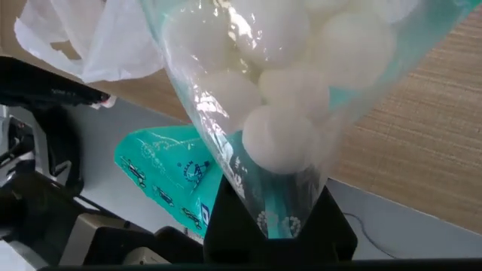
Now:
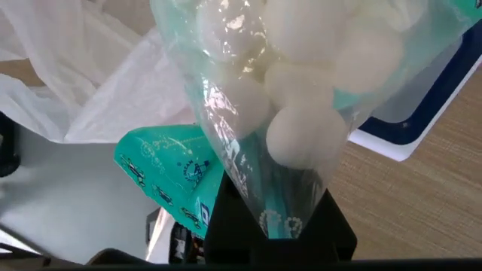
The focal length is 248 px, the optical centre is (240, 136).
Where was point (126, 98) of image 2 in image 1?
[119, 28]
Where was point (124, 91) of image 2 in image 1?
[117, 23]
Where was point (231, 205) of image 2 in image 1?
on the gripper
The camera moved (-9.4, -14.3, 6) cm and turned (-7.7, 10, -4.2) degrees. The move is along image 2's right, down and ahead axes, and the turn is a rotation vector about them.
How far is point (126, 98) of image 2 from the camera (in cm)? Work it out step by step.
Same point in image 1: (119, 28)
Lens distortion: small
Corrected for the turn = (119, 28) rotated by (7.7, -10, 4.2) degrees = (58, -42)
Parallax in y = -42 − 98 = -140 px
Pixels from centre = -42 − 136 = -178 px
Depth = (focal length × move down − pixels from centre × move ahead) ÷ parallax = (248 × (-14.3) − (-178) × 6) ÷ (-140) = (-3546.4 − (-1068)) ÷ (-140) = -2478.4 ÷ (-140) = 17.7 cm
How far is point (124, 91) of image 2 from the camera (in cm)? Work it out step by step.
Same point in image 1: (117, 23)
Lens distortion: small
Corrected for the turn = (117, 23) rotated by (7.7, -10, 4.2) degrees = (56, -49)
Parallax in y = -49 − 91 = -140 px
Pixels from centre = -49 − 136 = -185 px
Depth = (focal length × move down − pixels from centre × move ahead) ÷ parallax = (248 × (-14.3) − (-185) × 6) ÷ (-140) = (-3546.4 − (-1110)) ÷ (-140) = -2436.4 ÷ (-140) = 17.4 cm
